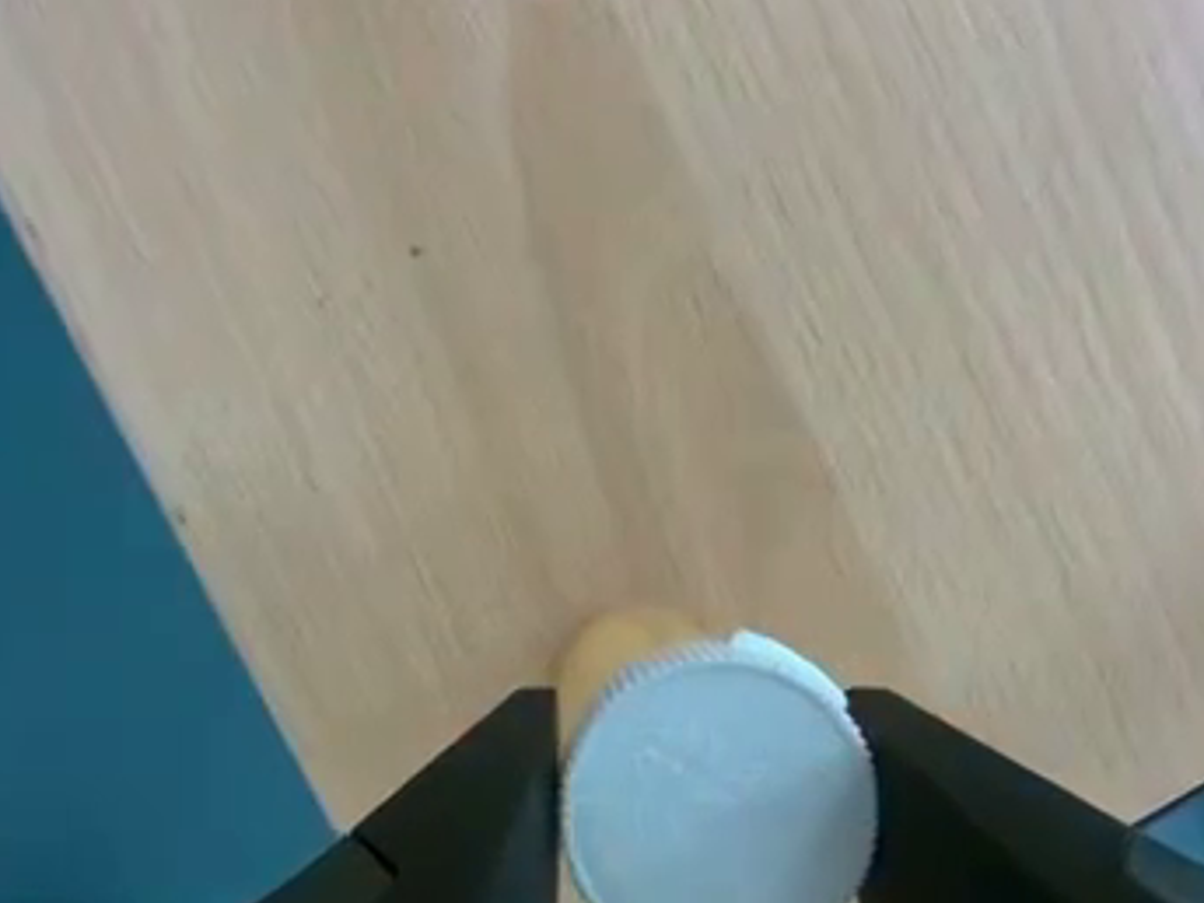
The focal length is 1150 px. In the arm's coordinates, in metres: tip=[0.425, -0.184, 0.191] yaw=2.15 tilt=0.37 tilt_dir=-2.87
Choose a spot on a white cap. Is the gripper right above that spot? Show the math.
White cap: at (715, 771)
Going straight down, the gripper lands at: (729, 750)
Error right in the image ≈ -0.005 m
Error up in the image ≈ 0.001 m
Image right, in the arm's axes = (cos(yaw), sin(yaw)) = (cos(2.15), sin(2.15)) = (-0.547, 0.837)
Image up, in the arm's axes = (-sin(yaw), cos(yaw)) = (-0.837, -0.547)
Move = error right × image right + error up × image up = -0.005 × (-0.547, 0.837) + 0.001 × (-0.837, -0.547) = (0.002, -0.005) m
Goal = tip + move = (0.425, -0.184) + (0.002, -0.005) = (0.427, -0.189) m
Distance to move = √(0.002² + (-0.005)²) = 0.005 m
Lined up (within 0.02 m)? 0.005 < 0.02, so yes
